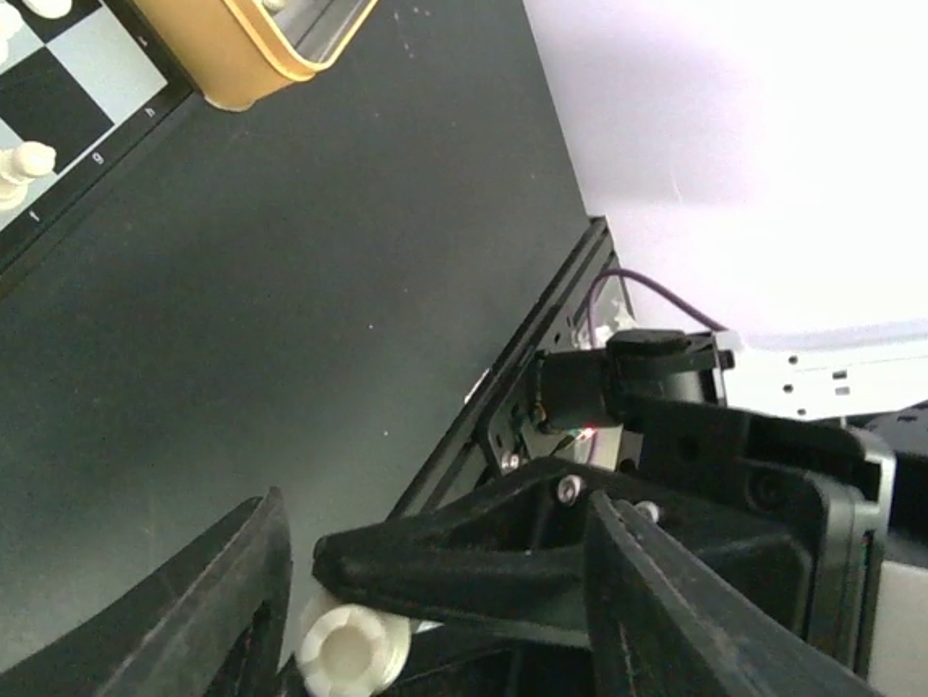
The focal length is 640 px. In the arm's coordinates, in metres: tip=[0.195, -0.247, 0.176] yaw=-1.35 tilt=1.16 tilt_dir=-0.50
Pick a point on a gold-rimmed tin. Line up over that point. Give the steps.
Gold-rimmed tin: at (246, 81)
Spot straight below the gripper: (373, 529)
Gap right in the picture ≈ 0.055 m (as if seen from straight overhead; perspective puts the point's pixel left of the landing spot)
Gap up in the picture ≈ 0.175 m
Picture right, in the arm's axes = (cos(yaw), sin(yaw)) = (cos(-1.35), sin(-1.35)) = (0.219, -0.976)
Picture up, in the arm's axes = (-sin(yaw), cos(yaw)) = (0.976, 0.219)
Move = gap right × picture right + gap up × picture up = 0.055 × (0.219, -0.976) + 0.175 × (0.976, 0.219) = (0.183, -0.015) m
Goal = tip + move = (0.195, -0.247) + (0.183, -0.015) = (0.378, -0.262) m
Length of the move = √(0.183² + (-0.015)²) = 0.184 m
Lined up before moving (within 0.02 m)? 0.184 ≥ 0.02, so no
